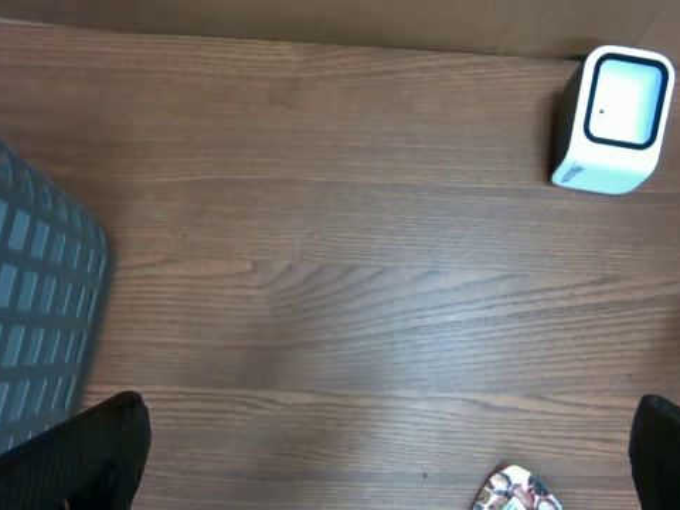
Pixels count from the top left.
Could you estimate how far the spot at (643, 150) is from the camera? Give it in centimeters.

41.3 centimeters, roughly.

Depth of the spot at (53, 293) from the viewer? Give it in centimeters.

35.6 centimeters, roughly.

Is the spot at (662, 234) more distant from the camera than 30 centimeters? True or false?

true

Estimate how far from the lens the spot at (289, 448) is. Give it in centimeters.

Depth: 43.0 centimeters.

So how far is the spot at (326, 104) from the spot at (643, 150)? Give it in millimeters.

It's about 326 millimeters.

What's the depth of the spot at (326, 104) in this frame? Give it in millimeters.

The spot at (326, 104) sits about 507 millimeters away.

